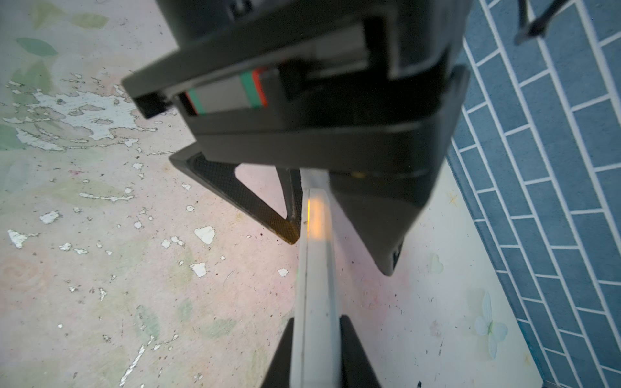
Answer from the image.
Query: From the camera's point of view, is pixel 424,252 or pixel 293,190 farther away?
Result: pixel 424,252
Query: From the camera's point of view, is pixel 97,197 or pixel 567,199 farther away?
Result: pixel 567,199
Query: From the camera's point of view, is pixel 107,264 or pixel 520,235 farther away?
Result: pixel 520,235
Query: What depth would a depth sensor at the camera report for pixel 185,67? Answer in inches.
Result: 2.2 inches
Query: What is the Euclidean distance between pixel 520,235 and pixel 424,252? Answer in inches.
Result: 8.8 inches
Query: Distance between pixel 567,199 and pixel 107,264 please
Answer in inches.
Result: 25.2 inches
